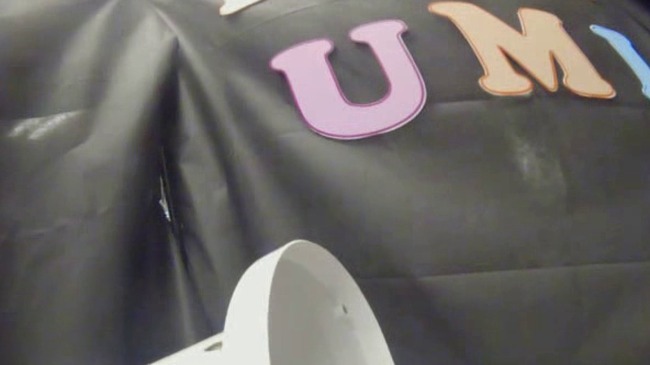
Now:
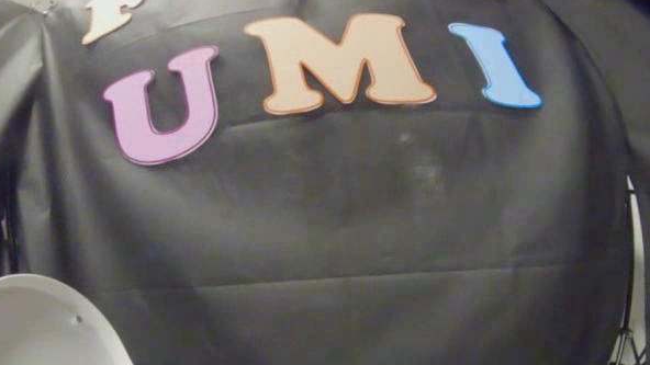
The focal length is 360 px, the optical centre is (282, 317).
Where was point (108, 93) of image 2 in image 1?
[276, 62]
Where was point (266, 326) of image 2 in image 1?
[500, 319]
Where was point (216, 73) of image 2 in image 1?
[411, 47]
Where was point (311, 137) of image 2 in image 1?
[526, 121]
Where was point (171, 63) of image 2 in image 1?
[353, 33]
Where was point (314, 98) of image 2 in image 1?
[524, 82]
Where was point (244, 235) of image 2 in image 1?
[476, 218]
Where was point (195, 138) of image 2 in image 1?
[405, 112]
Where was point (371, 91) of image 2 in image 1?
[567, 82]
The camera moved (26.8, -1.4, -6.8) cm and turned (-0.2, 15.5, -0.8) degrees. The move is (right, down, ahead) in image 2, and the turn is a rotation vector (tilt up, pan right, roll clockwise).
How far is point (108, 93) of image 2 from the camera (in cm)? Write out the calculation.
Same point in image 1: (276, 62)
Lens distortion: too large to triangulate
Estimated depth ~ 65.4 cm
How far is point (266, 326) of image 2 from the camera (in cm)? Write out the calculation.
Same point in image 1: (500, 319)
Lens distortion: too large to triangulate
Estimated depth ~ 74.1 cm
